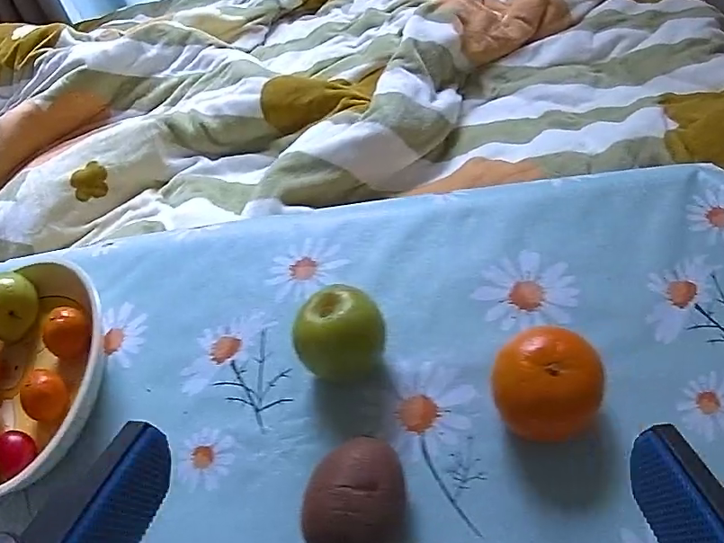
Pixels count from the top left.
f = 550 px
To centre the cream bowl at pixel (91, 371) in a zoomed-in view, which direction should the view window pan, left or right? -> left
Reading the picture downward from its upper edge, which comes last, the green apple at pixel (338, 333) or the brown kiwi at pixel (354, 499)? -> the brown kiwi
